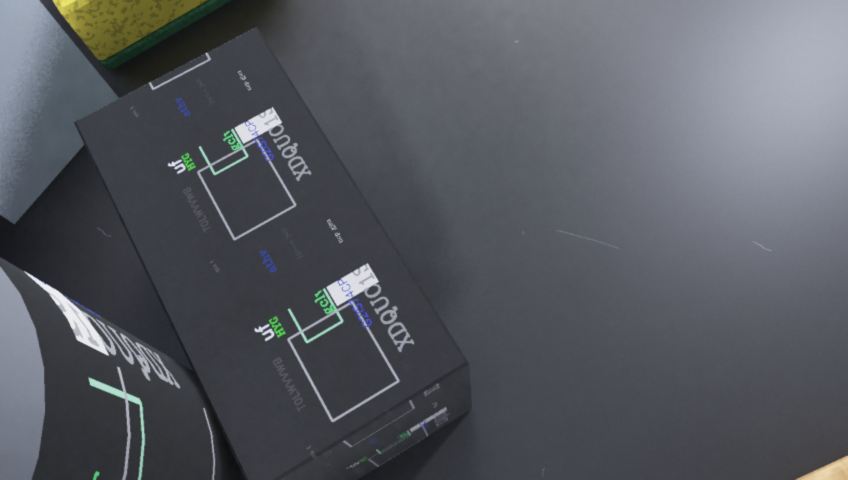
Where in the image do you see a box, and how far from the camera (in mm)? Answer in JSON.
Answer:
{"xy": [275, 270], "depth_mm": 204}

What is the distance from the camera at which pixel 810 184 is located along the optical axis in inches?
10.96

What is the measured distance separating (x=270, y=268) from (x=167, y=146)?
5.0 centimetres

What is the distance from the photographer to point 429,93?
11.94 inches

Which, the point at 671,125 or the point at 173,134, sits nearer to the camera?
the point at 173,134

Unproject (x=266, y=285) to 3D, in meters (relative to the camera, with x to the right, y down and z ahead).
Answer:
(-0.042, 0.012, 0.203)

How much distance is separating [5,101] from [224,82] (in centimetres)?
9.1

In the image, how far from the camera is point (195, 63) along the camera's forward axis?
0.754 feet

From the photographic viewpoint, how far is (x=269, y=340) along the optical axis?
0.197 m

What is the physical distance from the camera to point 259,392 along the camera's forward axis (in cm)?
19.2

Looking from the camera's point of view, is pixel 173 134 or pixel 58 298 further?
pixel 173 134

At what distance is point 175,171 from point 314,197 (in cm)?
4.1

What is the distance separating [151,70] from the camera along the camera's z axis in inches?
12.46

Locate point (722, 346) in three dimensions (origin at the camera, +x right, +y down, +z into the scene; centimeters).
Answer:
(10.1, 3.6, 25.9)

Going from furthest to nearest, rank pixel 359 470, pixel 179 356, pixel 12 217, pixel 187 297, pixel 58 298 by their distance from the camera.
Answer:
1. pixel 12 217
2. pixel 179 356
3. pixel 359 470
4. pixel 187 297
5. pixel 58 298

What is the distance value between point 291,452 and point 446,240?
114mm

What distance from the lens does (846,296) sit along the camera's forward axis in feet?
0.861

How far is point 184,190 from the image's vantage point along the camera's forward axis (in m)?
0.214
